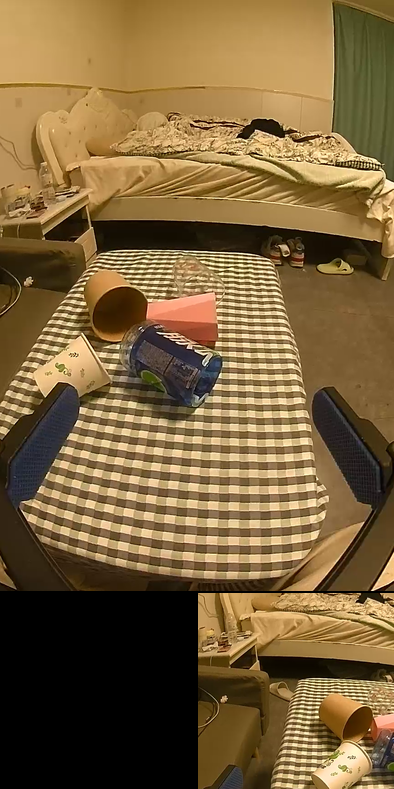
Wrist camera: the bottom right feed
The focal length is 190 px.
camera depth of the nightstand at (x=241, y=647) - 1.047 metres.
camera depth of the brown paper cup at (x=345, y=716) - 0.347 metres.
camera depth of the bed at (x=352, y=630) - 1.334 metres.
the brown paper cup at (x=345, y=716) measured length - 0.116 metres.
the brown paper cup at (x=345, y=716) grip opening - 0.076 metres.
